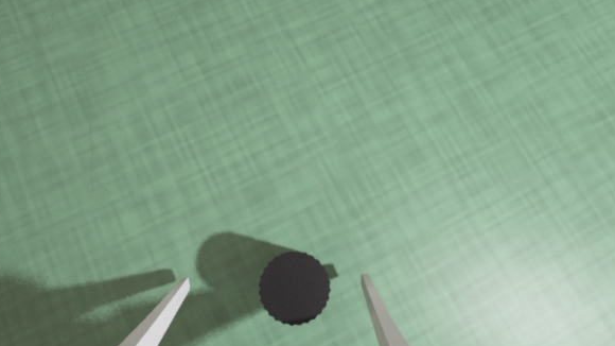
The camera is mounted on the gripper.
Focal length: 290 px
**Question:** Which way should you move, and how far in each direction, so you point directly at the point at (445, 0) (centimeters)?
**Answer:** Right by 7.6 centimeters, then up by 10.5 centimeters

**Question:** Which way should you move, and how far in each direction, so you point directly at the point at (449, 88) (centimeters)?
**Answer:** Right by 7.4 centimeters, then up by 6.6 centimeters

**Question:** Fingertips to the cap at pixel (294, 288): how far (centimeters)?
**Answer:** 1.9 centimeters

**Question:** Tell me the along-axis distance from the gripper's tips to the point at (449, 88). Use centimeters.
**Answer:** 4.7 centimeters

